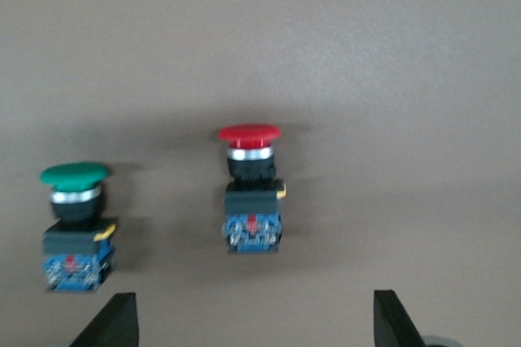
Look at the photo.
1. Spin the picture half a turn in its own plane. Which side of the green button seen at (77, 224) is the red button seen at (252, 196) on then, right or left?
Left
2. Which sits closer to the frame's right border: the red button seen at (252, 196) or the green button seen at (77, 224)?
The red button
